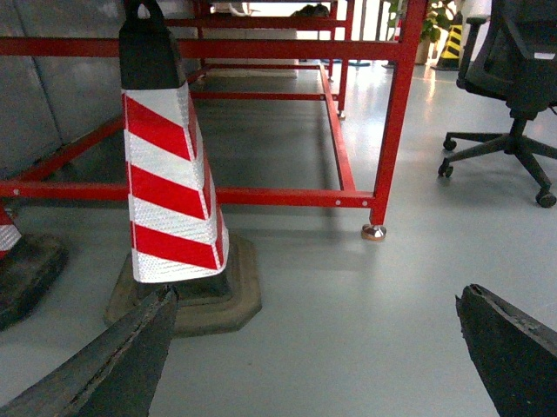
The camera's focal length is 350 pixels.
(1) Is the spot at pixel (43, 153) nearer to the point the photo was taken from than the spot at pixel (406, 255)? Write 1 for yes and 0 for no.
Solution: 0
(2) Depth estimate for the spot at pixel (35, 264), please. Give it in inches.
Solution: about 36.2 inches
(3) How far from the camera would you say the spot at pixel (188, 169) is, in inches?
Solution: about 28.1 inches
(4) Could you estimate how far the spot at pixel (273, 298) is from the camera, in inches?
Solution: about 35.6 inches
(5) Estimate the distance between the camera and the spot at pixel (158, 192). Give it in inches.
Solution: about 28.5 inches
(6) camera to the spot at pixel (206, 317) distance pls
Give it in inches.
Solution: about 31.9 inches
